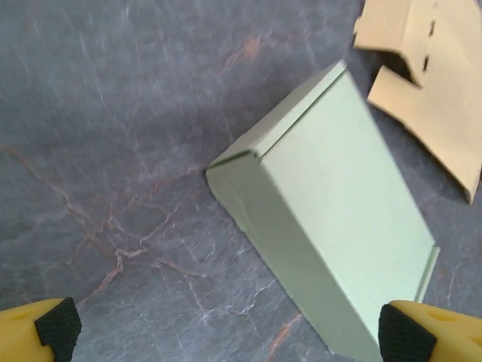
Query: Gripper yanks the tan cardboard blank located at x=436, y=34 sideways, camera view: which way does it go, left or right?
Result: left
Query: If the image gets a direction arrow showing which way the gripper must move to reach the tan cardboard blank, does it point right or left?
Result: right
